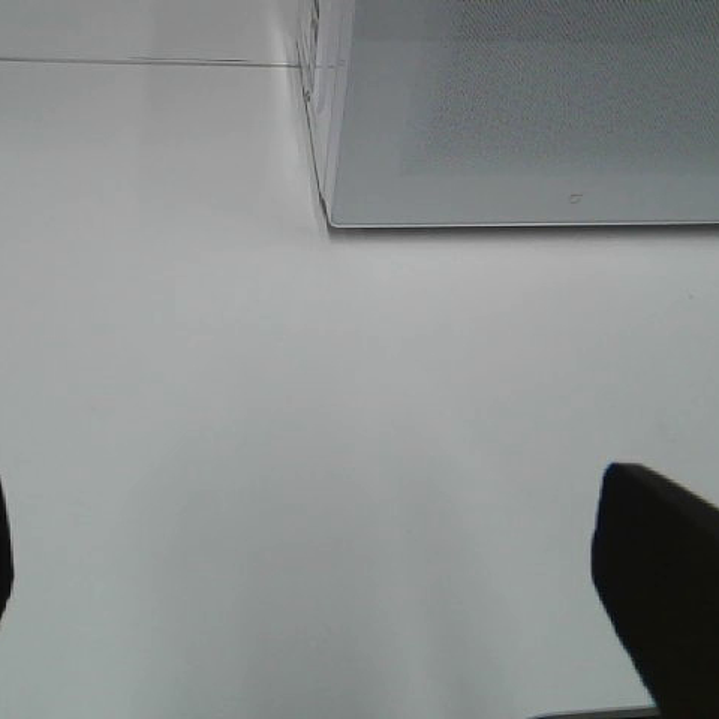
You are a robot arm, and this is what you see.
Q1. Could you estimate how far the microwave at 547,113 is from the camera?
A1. 18.8 inches

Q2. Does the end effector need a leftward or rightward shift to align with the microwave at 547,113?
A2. right

